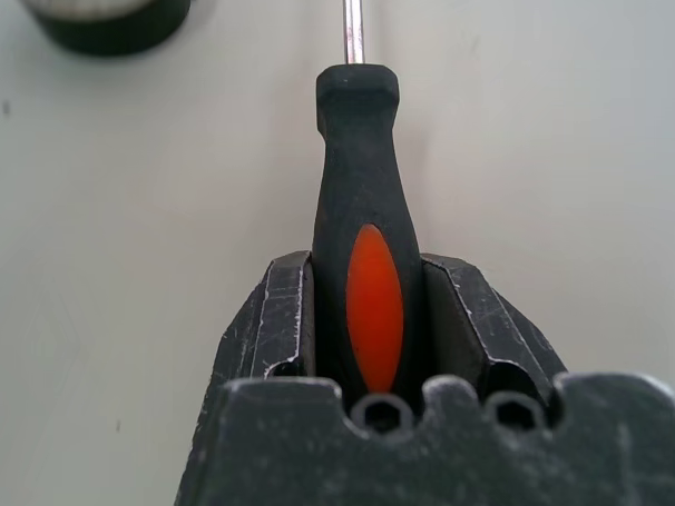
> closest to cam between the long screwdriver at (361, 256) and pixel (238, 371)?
Pixel (238, 371) is in front.
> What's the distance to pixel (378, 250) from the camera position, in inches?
Estimated at 3.4 in.
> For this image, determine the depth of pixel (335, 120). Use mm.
Approximately 102 mm.
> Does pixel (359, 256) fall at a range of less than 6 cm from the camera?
Nope
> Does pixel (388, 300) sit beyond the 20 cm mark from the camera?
Nope
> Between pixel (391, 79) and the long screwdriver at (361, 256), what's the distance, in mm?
About 51 mm, straight-line.
